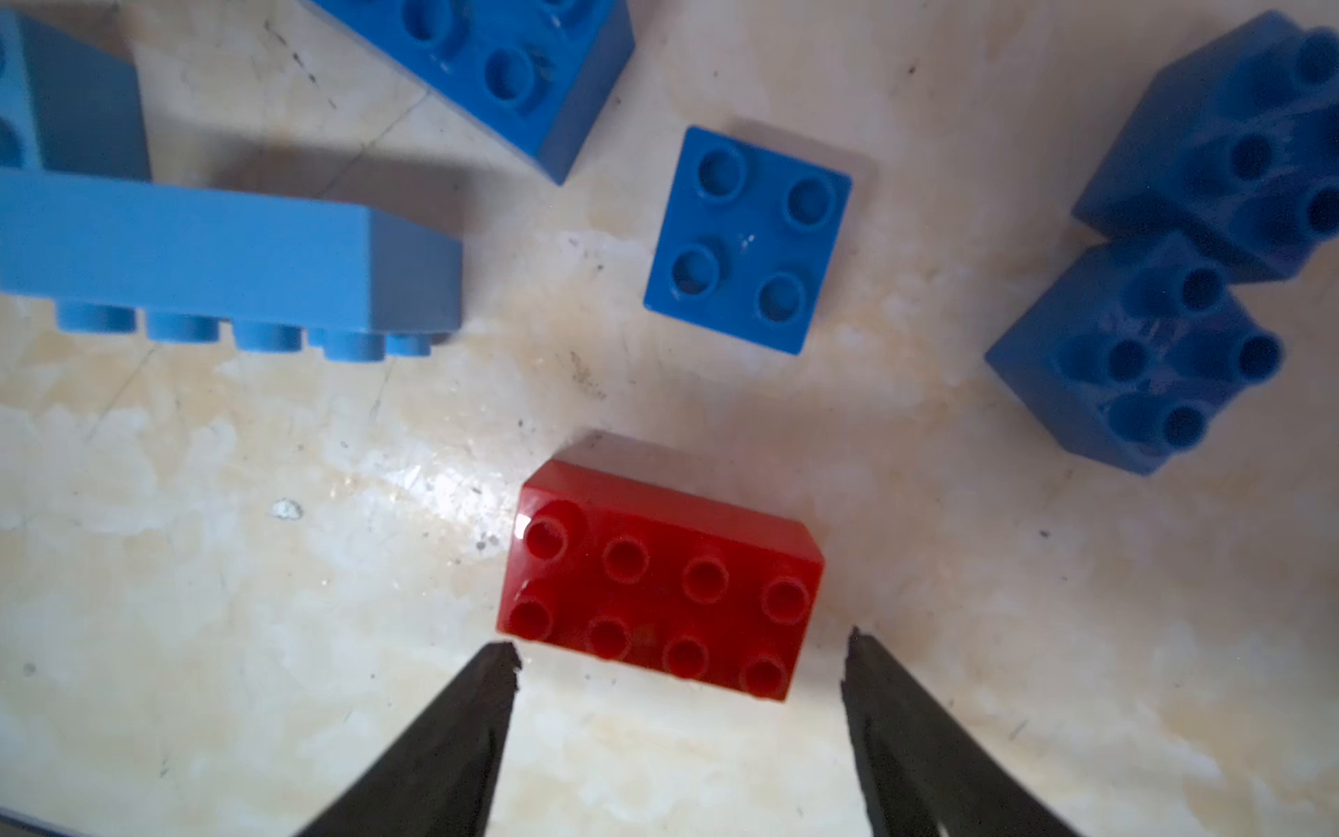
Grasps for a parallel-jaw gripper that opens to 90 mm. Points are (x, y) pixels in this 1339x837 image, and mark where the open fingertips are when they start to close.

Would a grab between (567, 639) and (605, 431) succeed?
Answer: Yes

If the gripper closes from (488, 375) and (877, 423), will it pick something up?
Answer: No

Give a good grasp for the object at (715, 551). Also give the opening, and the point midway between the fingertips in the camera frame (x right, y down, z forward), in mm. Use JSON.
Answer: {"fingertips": [[487, 581], [840, 527]], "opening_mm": 83, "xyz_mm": [-2, 31, 109]}

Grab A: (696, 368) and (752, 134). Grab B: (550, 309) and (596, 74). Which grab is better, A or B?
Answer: A

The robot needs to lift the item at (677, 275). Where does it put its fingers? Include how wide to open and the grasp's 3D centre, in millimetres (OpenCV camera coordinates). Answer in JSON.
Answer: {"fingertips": [[613, 221], [857, 294]], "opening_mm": 55, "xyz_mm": [14, -31, 101]}

